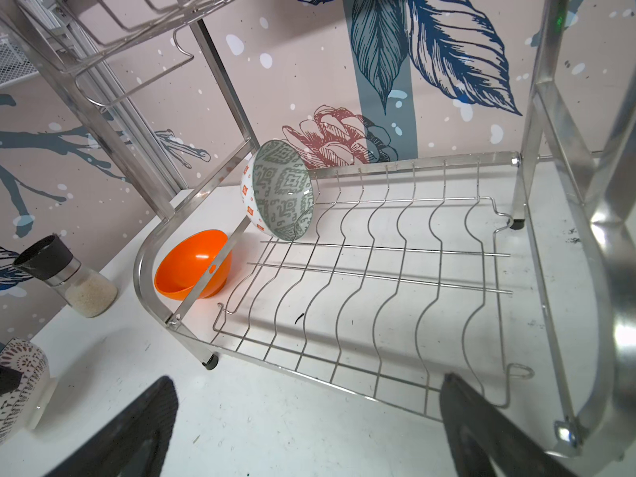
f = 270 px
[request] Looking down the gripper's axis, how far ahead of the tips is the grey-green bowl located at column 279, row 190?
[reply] 30.9 cm.
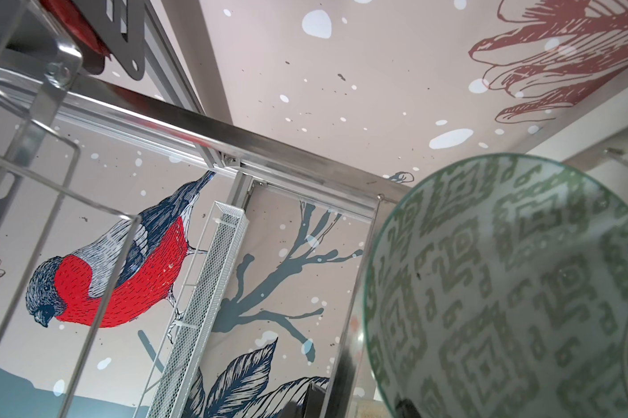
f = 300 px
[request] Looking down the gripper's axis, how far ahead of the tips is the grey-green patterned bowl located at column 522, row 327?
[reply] 5.1 cm.
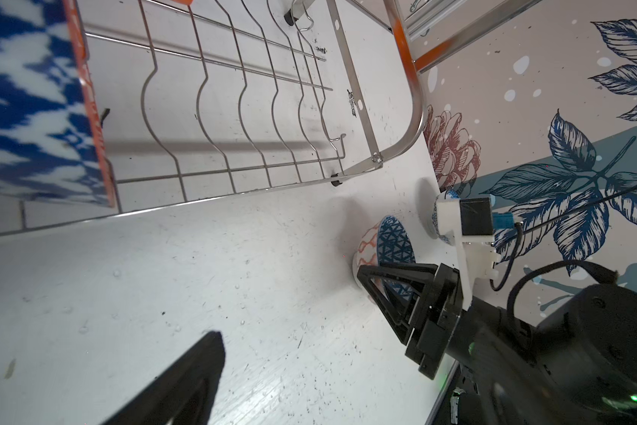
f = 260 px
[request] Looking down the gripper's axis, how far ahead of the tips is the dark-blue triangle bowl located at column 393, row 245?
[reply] 18.8 cm.
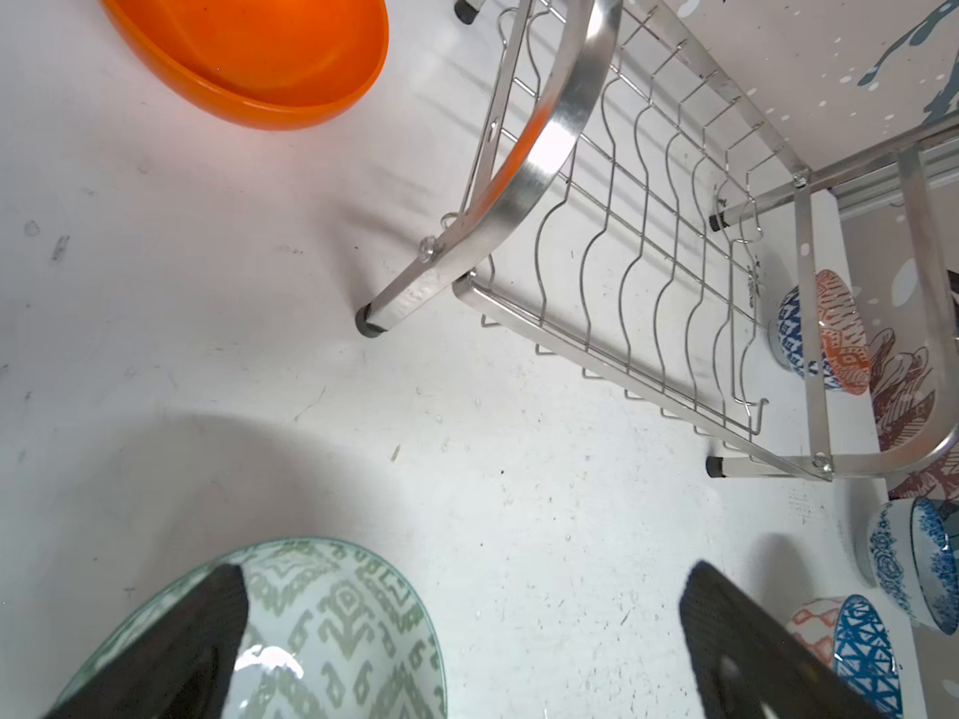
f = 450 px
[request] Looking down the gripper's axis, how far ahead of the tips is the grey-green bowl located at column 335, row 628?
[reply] 5.3 cm.
